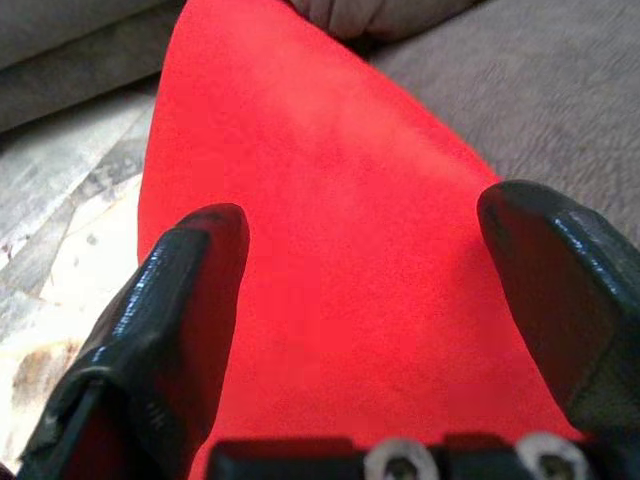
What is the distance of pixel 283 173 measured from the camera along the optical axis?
158mm

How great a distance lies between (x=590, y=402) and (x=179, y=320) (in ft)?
0.211

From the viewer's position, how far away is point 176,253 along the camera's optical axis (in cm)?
6.7

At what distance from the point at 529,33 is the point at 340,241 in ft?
0.500

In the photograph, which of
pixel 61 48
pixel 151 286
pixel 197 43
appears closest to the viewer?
pixel 151 286

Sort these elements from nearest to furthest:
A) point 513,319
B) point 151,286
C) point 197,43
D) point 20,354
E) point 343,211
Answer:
1. point 151,286
2. point 513,319
3. point 343,211
4. point 197,43
5. point 20,354

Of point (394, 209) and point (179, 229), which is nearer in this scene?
point (179, 229)

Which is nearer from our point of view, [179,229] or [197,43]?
[179,229]

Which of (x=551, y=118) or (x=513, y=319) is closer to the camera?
(x=513, y=319)

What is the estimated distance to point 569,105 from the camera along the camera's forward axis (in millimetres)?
165

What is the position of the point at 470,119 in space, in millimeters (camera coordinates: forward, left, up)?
(178, -66, 50)

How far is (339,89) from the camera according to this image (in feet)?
0.542

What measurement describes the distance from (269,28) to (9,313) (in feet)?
2.527

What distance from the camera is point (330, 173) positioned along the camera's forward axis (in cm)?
14.3

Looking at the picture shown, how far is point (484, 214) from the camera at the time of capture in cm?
9.7

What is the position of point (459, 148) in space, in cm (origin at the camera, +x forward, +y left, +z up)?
(13.1, -4.5, 2.8)

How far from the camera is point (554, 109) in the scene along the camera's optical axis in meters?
0.166

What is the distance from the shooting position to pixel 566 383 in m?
0.068

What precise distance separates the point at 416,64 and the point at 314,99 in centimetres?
8.1

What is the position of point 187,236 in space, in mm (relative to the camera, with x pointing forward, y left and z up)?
(72, 23, 0)

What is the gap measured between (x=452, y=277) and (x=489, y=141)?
8.5cm

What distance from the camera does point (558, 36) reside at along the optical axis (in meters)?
0.188

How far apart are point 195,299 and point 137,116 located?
0.976m
